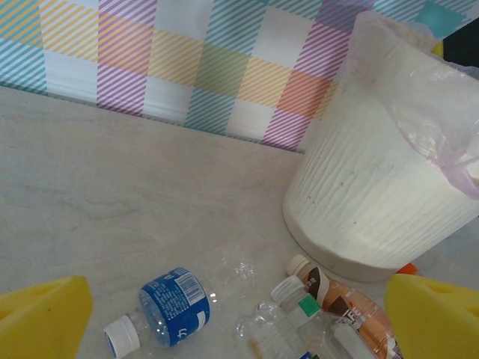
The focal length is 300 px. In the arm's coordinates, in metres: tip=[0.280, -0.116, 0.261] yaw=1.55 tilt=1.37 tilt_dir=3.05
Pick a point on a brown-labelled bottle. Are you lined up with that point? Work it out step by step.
Brown-labelled bottle: at (337, 295)
Spot straight below the gripper: below the picture
Gap right in the picture ≈ 0.195 m
Gap up in the picture ≈ 0.138 m
Picture right, in the arm's axes = (cos(yaw), sin(yaw)) = (cos(1.55), sin(1.55)) = (0.021, 1.000)
Picture up, in the arm's axes = (-sin(yaw), cos(yaw)) = (-1.000, 0.021)
Move = gap right × picture right + gap up × picture up = 0.195 × (0.021, 1.000) + 0.138 × (-1.000, 0.021) = (-0.134, 0.198) m
Target = tip + move = (0.280, -0.116) + (-0.134, 0.198) = (0.146, 0.082) m
Distance to move = √((-0.134)² + 0.198²) = 0.239 m
Lined up (within 0.02 m)? 0.239 ≥ 0.02, so no
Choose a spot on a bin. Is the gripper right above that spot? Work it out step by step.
Bin: at (374, 194)
Spot straight below the gripper: below the picture
Gap right in the picture ≈ 0.198 m
Gap up in the picture ≈ 0.204 m
Picture right, in the arm's axes = (cos(yaw), sin(yaw)) = (cos(1.55), sin(1.55)) = (0.021, 1.000)
Picture up, in the arm's axes = (-sin(yaw), cos(yaw)) = (-1.000, 0.021)
Move = gap right × picture right + gap up × picture up = 0.198 × (0.021, 1.000) + 0.204 × (-1.000, 0.021) = (-0.200, 0.202) m
Target = tip + move = (0.280, -0.116) + (-0.200, 0.202) = (0.080, 0.086) m
Distance to move = √((-0.200)² + 0.202²) = 0.284 m
Lined up (within 0.02 m)? 0.284 ≥ 0.02, so no
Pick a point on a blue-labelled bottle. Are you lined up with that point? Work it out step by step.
Blue-labelled bottle: at (168, 307)
Spot straight below the gripper: below the picture
Gap right in the picture ≈ -0.002 m
Gap up in the picture ≈ 0.085 m
Picture right, in the arm's axes = (cos(yaw), sin(yaw)) = (cos(1.55), sin(1.55)) = (0.021, 1.000)
Picture up, in the arm's axes = (-sin(yaw), cos(yaw)) = (-1.000, 0.021)
Move = gap right × picture right + gap up × picture up = -0.002 × (0.021, 1.000) + 0.085 × (-1.000, 0.021) = (-0.085, 0.000) m
Target = tip + move = (0.280, -0.116) + (-0.085, 0.000) = (0.195, -0.116) m
Distance to move = √((-0.085)² + 0.000²) = 0.085 m
Lined up (within 0.02 m)? 0.085 ≥ 0.02, so no
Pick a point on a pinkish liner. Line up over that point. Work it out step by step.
Pinkish liner: at (449, 149)
Spot straight below the gripper: below the picture
Gap right in the picture ≈ 0.208 m
Gap up in the picture ≈ 0.178 m
Picture right, in the arm's axes = (cos(yaw), sin(yaw)) = (cos(1.55), sin(1.55)) = (0.021, 1.000)
Picture up, in the arm's axes = (-sin(yaw), cos(yaw)) = (-1.000, 0.021)
Move = gap right × picture right + gap up × picture up = 0.208 × (0.021, 1.000) + 0.178 × (-1.000, 0.021) = (-0.174, 0.212) m
Target = tip + move = (0.280, -0.116) + (-0.174, 0.212) = (0.106, 0.096) m
Distance to move = √((-0.174)² + 0.212²) = 0.274 m
Lined up to begin with (within 0.02 m)? 0.274 ≥ 0.02, so no
